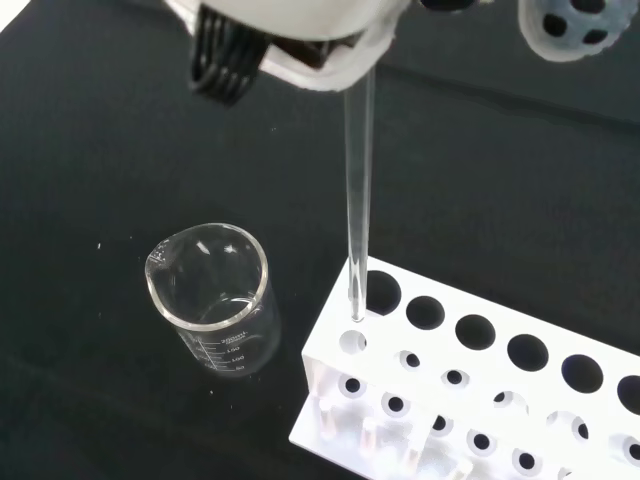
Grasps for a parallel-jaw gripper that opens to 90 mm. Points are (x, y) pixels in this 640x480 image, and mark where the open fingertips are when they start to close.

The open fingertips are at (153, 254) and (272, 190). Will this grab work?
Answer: No

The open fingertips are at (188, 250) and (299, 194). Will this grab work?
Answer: No

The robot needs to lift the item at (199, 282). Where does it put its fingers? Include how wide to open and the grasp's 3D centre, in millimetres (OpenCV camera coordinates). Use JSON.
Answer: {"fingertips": [[147, 307], [283, 284]], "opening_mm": 83, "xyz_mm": [-65, 34, 372]}

